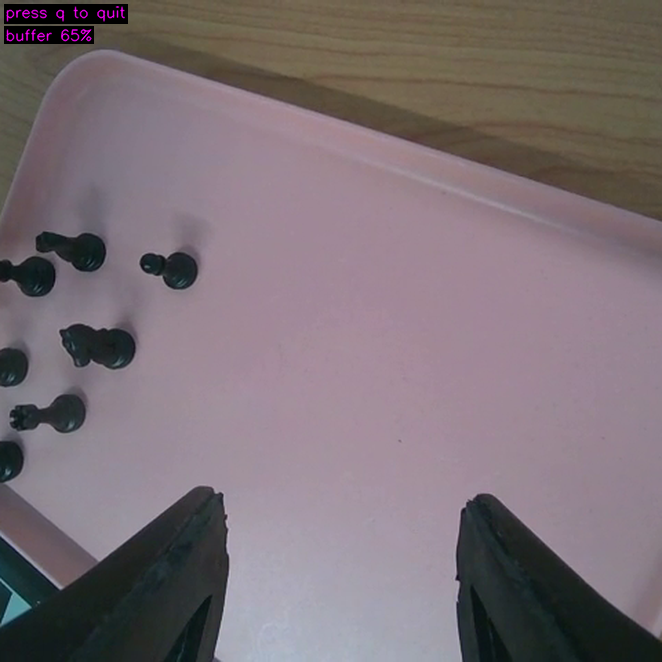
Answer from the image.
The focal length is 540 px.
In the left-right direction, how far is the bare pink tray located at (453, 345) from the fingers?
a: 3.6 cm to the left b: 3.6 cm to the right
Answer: b
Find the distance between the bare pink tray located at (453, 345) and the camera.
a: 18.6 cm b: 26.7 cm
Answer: a
